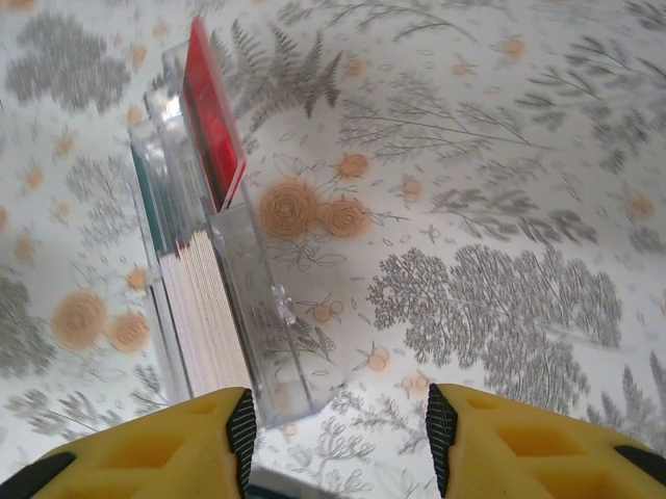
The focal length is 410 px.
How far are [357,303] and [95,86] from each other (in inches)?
11.18

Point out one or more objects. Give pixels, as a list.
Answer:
- clear rack [259,300]

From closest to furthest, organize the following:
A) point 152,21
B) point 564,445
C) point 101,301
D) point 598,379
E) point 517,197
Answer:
1. point 564,445
2. point 598,379
3. point 517,197
4. point 101,301
5. point 152,21

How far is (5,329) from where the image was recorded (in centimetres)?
30.0

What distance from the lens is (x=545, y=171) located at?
0.273m

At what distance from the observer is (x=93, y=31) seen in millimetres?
350

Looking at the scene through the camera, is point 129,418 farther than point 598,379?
Yes

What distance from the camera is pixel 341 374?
10.34 inches

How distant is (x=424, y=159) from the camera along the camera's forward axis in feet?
0.940

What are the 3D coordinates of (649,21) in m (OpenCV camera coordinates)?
(0.223, -0.162, 0.287)

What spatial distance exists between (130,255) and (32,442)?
0.143 meters

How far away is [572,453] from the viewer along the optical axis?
0.062 metres

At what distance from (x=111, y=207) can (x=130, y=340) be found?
104 mm

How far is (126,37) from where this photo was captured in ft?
1.128

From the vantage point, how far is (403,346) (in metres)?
0.261

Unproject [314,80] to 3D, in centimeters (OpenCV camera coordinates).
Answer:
(-1.6, -13.0, 31.1)

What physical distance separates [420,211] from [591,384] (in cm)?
14.9

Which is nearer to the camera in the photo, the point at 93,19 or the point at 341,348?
the point at 341,348
